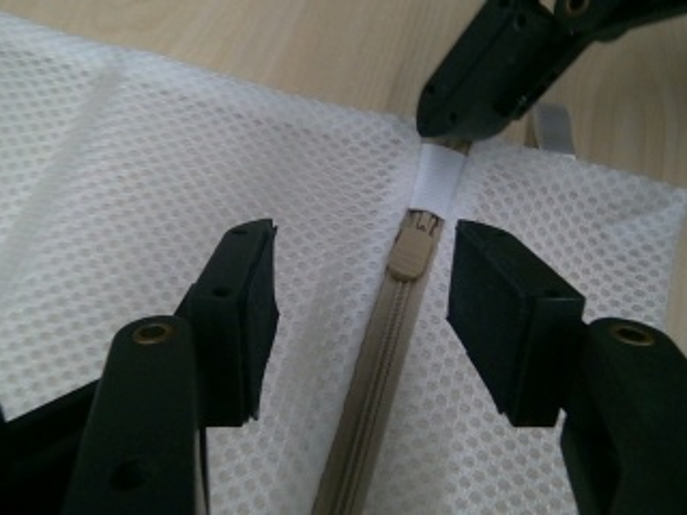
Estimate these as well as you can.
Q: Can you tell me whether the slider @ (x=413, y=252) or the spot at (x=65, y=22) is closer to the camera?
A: slider @ (x=413, y=252)
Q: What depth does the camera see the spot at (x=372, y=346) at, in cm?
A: 13.2
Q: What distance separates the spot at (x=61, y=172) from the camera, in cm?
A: 14.5
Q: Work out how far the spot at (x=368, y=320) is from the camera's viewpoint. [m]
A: 0.135
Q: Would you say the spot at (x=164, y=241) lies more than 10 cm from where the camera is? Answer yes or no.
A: Yes
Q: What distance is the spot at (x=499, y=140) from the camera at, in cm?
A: 16.3
